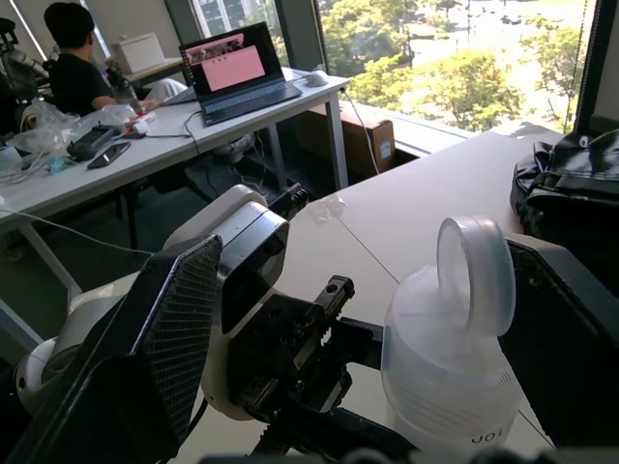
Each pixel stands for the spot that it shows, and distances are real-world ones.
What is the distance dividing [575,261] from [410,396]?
0.240 feet

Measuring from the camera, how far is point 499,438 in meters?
0.129

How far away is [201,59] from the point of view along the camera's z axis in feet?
3.325

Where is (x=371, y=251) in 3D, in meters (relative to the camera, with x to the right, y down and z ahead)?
(0.096, 0.027, 0.526)

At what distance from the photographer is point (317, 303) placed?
0.551 ft

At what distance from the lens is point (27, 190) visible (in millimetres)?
934

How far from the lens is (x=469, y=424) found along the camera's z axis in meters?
0.121

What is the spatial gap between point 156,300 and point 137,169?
953 millimetres

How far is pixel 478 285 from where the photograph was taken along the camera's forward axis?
0.278 ft

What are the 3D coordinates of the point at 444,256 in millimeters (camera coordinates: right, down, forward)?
(40, 7, 108)

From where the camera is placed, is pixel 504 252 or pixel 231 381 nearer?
pixel 504 252

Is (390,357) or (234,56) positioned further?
(234,56)

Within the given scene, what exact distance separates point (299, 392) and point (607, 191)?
372 millimetres

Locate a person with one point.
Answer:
[68,58]

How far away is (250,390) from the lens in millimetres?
146

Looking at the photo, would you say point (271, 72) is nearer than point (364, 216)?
No

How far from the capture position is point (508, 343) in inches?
3.23

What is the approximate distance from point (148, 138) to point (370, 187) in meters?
0.645
